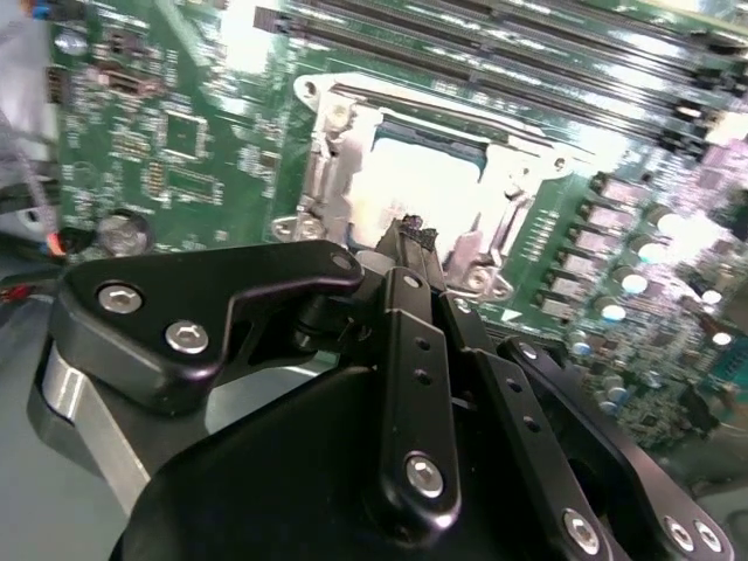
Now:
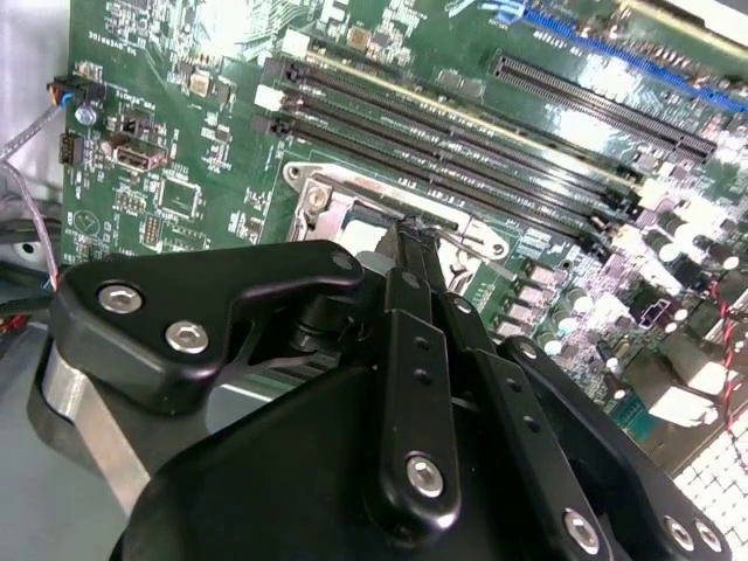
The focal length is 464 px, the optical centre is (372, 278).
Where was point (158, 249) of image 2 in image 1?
[165, 200]
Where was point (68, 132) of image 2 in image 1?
[54, 66]
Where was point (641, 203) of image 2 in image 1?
[747, 75]
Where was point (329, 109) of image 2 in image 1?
[345, 3]
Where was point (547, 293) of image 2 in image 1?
[623, 216]
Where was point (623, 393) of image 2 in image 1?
[727, 338]
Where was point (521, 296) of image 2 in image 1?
[592, 220]
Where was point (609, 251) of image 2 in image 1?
[704, 147]
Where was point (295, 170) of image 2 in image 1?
[310, 85]
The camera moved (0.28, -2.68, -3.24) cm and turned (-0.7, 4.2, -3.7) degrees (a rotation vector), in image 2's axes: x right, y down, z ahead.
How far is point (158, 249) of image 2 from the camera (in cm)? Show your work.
Match in image 1: (165, 200)
Lens distortion: small
Corrected for the turn = (165, 200) rotated by (0.7, -4.2, 3.7) degrees = (128, 176)
Shift in y = 176 - 249 = -73 px
Pixels from centre = 176 - 278 = -102 px
Depth = (focal length · move down - pixels from centre · move ahead) / shift = (464 · (-2.68) - (-102) · (-3.24)) / (-73) = (-1243.52 - 330.48) / (-73) = -1574 / (-73) = 21.6 cm
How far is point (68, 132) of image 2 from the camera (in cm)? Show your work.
Match in image 1: (54, 66)
Lens distortion: small
Corrected for the turn = (54, 66) rotated by (0.7, -4.2, 3.7) degrees = (15, 25)
Shift in y = 25 - 132 = -107 px
Pixels from centre = 25 - 278 = -253 px
Depth = (focal length · move down - pixels from centre · move ahead) / shift = (464 · (-2.68) - (-253) · (-3.24)) / (-107) = (-1243.52 - 819.72) / (-107) = -2063.24 / (-107) = 19.3 cm
